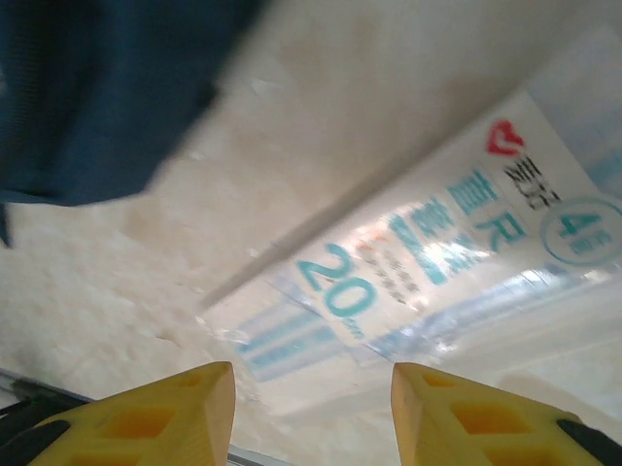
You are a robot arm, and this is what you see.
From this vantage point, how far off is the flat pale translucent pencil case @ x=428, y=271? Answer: 5.8 inches.
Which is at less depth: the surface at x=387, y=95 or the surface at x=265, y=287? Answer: The surface at x=387, y=95.
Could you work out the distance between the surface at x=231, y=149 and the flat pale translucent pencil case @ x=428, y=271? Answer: 4.0 inches.
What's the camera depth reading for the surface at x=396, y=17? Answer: 4.8 inches.
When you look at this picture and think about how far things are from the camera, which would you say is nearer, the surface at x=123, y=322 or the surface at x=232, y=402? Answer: The surface at x=232, y=402.
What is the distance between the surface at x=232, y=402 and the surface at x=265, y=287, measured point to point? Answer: 4.1 inches.
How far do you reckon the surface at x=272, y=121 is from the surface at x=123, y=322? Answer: 8.4 inches.
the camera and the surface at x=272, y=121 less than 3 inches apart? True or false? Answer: False.
